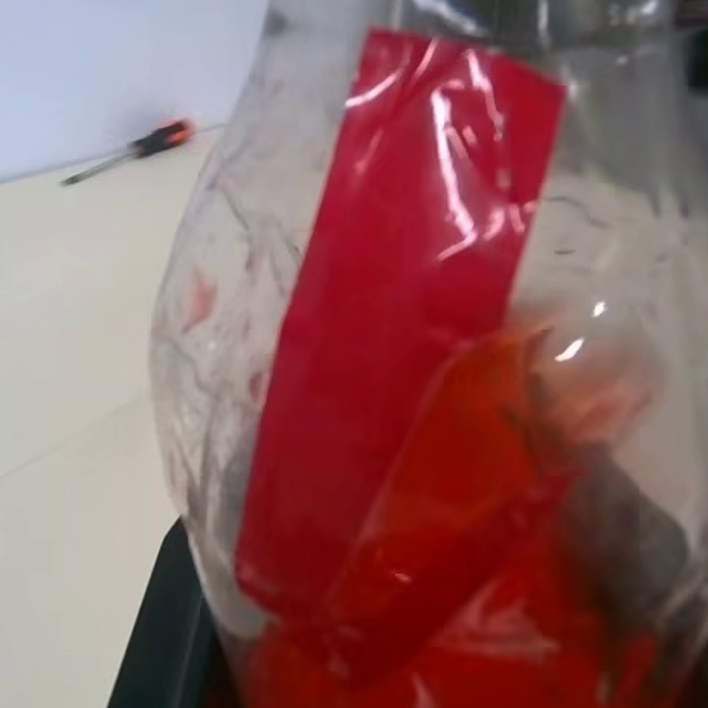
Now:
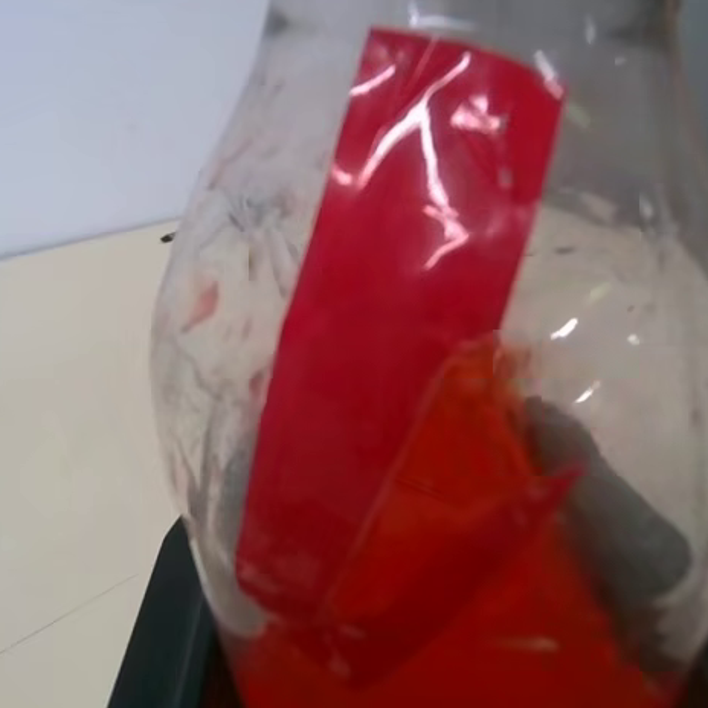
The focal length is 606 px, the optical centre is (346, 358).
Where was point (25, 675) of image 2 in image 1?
[4, 493]
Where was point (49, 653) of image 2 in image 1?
[21, 479]
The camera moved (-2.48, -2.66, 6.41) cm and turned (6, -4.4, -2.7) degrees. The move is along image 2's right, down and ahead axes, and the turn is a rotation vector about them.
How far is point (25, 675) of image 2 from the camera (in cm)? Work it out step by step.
Same point in image 1: (4, 493)
Lens distortion: small
With the camera's turn undone = (4, 493) rotated by (-6, 4.4, 2.7) degrees = (47, 539)
Shift in y = 539 - 675 = -136 px
Pixels from centre = 539 - 358 = 181 px
Depth = (focal length * move down - pixels from centre * move ahead) / shift = (606 * (-2.66) - 181 * 6.41) / (-136) = (-1611.96 - 1160.21) / (-136) = -2772.17 / (-136) = 20.4 cm
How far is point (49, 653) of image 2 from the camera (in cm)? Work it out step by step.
Same point in image 1: (21, 479)
Lens distortion: small
With the camera's turn undone = (21, 479) rotated by (-6, 4.4, 2.7) degrees = (65, 526)
Shift in y = 526 - 653 = -127 px
Pixels from centre = 526 - 358 = 168 px
Depth = (focal length * move down - pixels from centre * move ahead) / shift = (606 * (-2.66) - 168 * 6.41) / (-127) = (-1611.96 - 1076.88) / (-127) = -2688.84 / (-127) = 21.2 cm
